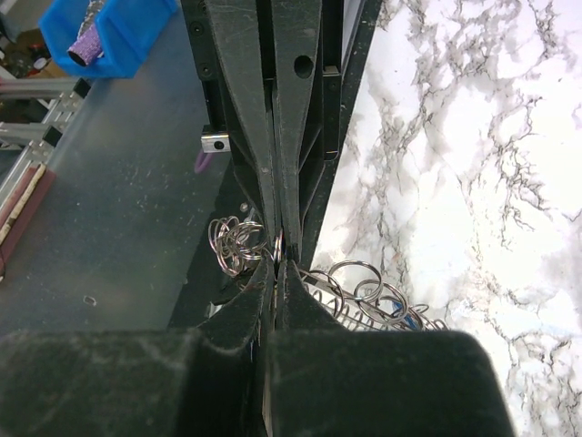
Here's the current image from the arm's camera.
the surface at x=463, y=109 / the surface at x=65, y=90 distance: 707 millimetres.
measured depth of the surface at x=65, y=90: 686 millimetres.
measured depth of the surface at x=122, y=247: 500 millimetres.
